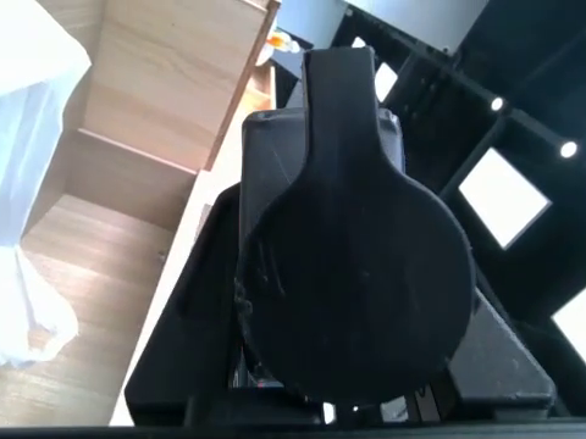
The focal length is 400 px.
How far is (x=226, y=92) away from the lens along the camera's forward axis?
0.687 m

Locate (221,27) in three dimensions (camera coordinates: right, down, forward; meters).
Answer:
(-0.118, -0.317, 0.645)

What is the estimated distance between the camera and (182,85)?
0.677 meters

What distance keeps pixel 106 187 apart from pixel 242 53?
1.127ft

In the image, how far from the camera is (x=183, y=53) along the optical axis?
658 mm

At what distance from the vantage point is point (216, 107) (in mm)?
698

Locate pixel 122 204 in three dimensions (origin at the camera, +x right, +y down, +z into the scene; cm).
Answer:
(-32.3, -2.9, 73.5)

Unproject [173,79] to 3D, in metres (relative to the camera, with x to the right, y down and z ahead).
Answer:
(-0.205, -0.241, 0.672)

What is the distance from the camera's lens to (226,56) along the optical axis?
0.662m

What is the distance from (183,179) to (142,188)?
8.1 centimetres

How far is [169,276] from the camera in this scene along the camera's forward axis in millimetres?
489

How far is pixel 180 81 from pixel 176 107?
0.047m

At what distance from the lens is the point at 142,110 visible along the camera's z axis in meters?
0.688

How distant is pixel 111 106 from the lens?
69.1 cm

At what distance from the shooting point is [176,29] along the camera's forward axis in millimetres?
643
